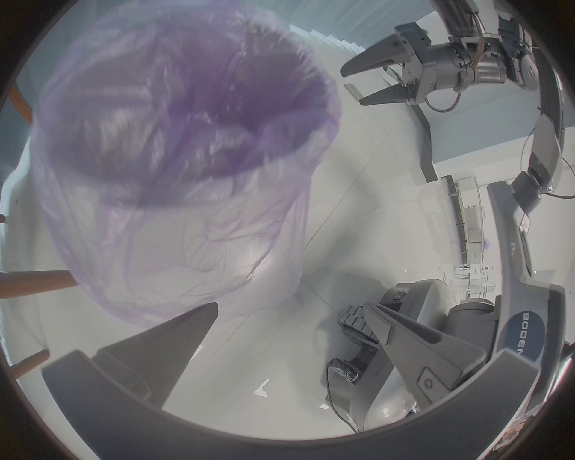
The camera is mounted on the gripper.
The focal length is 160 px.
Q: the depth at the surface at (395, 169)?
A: 62.0 cm.
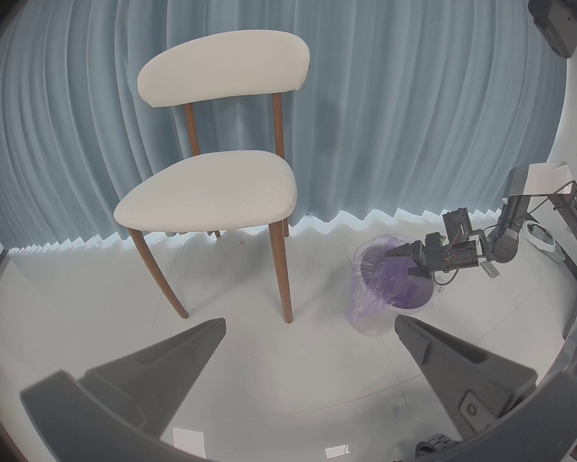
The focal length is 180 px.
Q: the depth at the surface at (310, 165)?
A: 75.7 cm.
